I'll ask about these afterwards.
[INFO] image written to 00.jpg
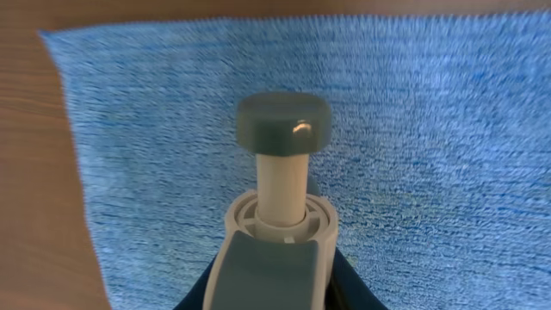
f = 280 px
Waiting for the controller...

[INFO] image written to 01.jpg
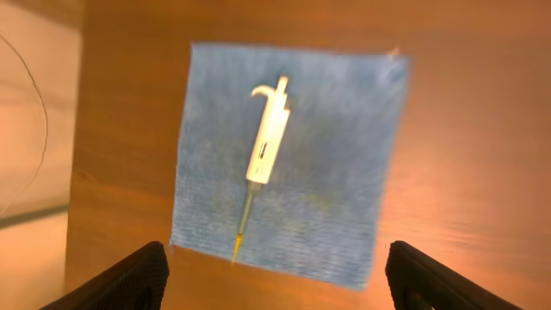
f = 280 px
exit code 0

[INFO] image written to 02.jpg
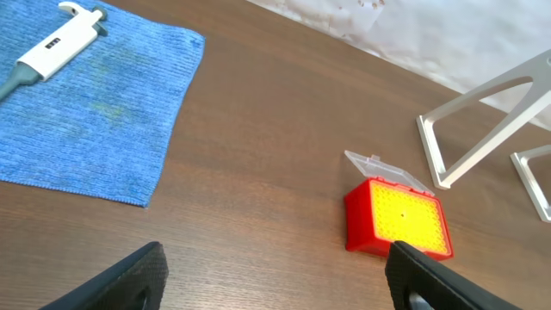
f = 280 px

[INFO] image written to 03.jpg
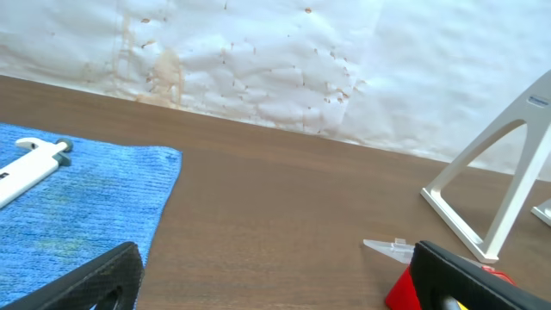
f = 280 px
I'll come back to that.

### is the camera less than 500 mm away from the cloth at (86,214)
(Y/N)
Y.

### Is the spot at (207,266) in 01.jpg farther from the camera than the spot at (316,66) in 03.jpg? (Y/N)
N.

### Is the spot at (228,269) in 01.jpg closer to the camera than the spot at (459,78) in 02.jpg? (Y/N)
Y.

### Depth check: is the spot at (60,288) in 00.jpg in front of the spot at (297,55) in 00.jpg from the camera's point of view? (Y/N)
N.

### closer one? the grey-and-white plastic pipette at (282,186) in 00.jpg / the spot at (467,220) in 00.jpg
The grey-and-white plastic pipette at (282,186) in 00.jpg.

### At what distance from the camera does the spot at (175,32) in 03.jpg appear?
Approx. 528 mm.

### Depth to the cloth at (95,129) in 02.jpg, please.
Approx. 322 mm.

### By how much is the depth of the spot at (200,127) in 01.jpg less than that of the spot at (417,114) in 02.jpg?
192 mm.

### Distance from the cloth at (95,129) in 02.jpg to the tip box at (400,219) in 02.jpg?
Approx. 383 mm.

